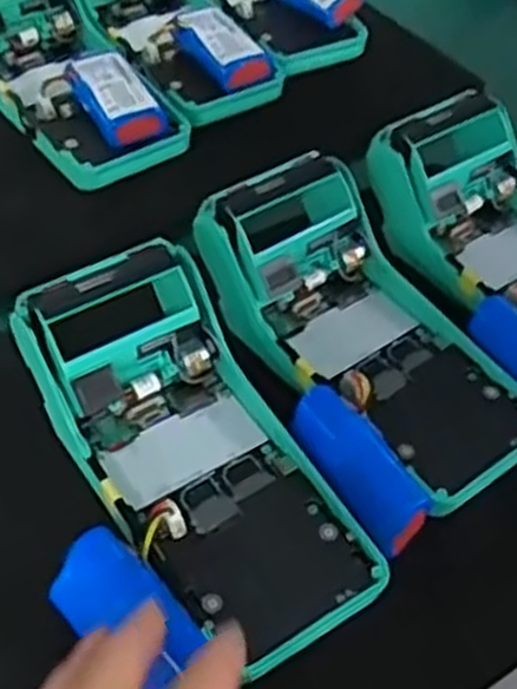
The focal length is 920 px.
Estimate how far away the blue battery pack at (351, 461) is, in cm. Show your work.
Opposite edges: (304, 393), (415, 535)
Real span ≈ 7.2 cm
Span in the image = √((415 - 304)² + (535 - 393)²) = 180 px
Depth = focal length · real span / span in the image = 920 · 7.2 / 180 = 36.8 cm
